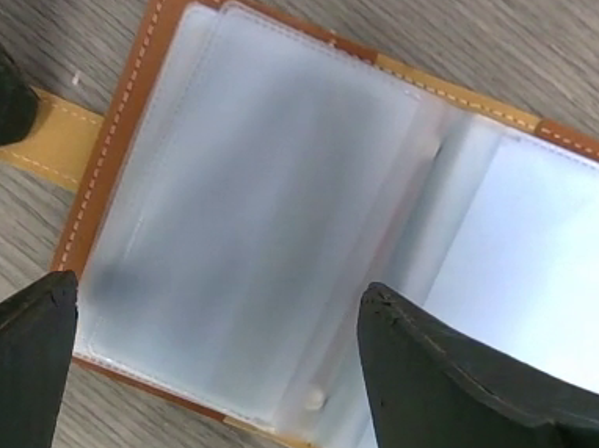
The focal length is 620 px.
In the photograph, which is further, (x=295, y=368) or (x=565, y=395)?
(x=295, y=368)

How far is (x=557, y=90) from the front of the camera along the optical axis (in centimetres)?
16.3

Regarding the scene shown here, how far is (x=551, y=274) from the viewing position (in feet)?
0.516

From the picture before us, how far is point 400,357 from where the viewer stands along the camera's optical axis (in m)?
0.118

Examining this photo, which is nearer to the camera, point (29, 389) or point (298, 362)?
point (29, 389)

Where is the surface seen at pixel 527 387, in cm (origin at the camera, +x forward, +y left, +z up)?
(8.8, -3.1, -2.2)

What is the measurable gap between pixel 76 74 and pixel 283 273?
7.4 cm

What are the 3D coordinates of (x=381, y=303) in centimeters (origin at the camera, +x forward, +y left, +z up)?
(13.3, -1.7, -1.7)

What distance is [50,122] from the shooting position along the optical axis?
15.4 cm

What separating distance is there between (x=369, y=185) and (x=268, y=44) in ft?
0.139

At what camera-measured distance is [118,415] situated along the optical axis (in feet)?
0.540

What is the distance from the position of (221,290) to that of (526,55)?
0.097 metres

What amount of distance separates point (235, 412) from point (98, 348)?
40 millimetres

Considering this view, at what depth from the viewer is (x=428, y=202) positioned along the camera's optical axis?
15.5 cm

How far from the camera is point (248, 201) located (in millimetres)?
154

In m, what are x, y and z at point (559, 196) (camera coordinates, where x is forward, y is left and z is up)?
(0.155, -0.062, 0.007)

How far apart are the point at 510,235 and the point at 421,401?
0.064 meters

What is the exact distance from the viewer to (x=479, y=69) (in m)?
0.161

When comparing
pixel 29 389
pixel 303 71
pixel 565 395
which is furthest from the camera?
pixel 303 71

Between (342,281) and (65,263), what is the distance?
0.073 metres

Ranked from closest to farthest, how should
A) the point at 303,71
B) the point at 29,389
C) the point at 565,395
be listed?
the point at 565,395, the point at 29,389, the point at 303,71

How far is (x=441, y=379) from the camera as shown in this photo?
0.097 metres

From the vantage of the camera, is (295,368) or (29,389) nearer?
(29,389)
